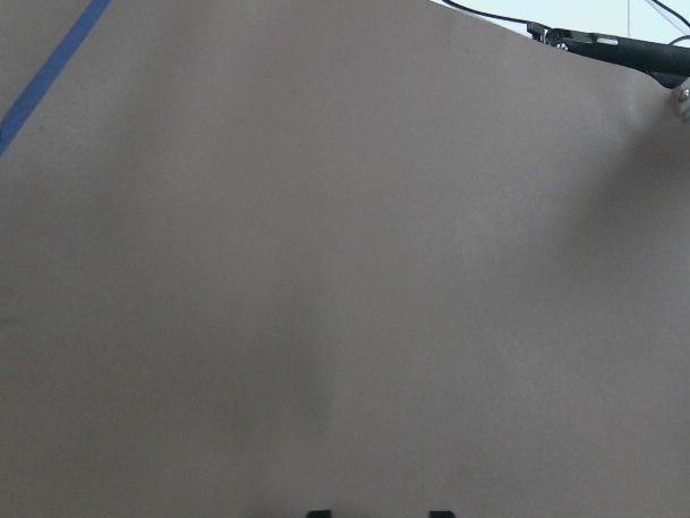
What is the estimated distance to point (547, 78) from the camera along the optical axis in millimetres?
354

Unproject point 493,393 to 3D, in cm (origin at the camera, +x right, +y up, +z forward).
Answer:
(7.1, -6.4, 25.1)

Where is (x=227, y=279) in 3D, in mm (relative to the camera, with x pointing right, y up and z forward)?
(-56, -10, 249)

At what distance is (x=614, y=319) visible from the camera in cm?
28.5

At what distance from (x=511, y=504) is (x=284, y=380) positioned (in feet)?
0.370

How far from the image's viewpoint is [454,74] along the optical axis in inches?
13.28

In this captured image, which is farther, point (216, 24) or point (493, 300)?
point (216, 24)

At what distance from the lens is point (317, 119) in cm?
30.0

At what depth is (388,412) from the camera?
0.778 feet

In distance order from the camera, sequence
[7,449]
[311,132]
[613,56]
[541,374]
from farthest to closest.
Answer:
[613,56], [311,132], [541,374], [7,449]

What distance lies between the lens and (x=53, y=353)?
0.220m

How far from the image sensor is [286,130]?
0.292m

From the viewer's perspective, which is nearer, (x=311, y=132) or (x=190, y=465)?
(x=190, y=465)

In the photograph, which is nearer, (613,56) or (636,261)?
(636,261)

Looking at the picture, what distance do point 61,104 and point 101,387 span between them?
0.486 ft

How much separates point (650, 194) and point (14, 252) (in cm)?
35.4

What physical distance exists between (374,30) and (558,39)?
20.3 cm

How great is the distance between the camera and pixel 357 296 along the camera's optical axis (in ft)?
0.850

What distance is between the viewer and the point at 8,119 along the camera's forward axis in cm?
26.0

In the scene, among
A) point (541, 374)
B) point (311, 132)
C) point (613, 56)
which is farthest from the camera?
point (613, 56)

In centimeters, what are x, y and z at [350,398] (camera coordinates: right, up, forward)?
(0.3, -6.3, 23.7)

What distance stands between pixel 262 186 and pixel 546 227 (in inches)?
6.37

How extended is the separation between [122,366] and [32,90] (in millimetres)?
155
